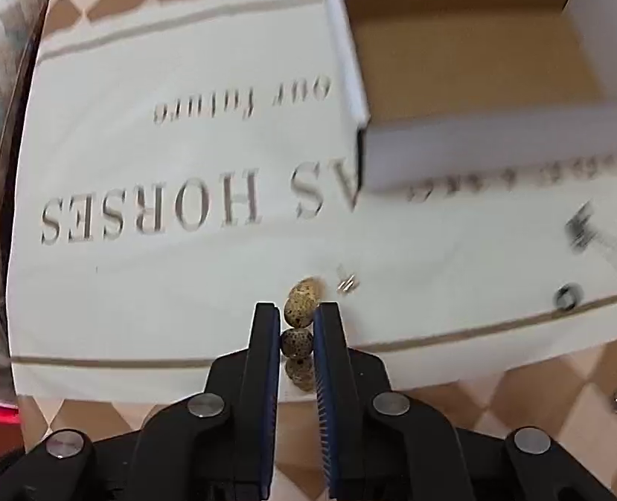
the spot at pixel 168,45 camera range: 28 centimetres
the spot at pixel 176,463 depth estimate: 7 centimetres
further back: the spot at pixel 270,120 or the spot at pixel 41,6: the spot at pixel 41,6
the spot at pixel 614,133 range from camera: 20 centimetres
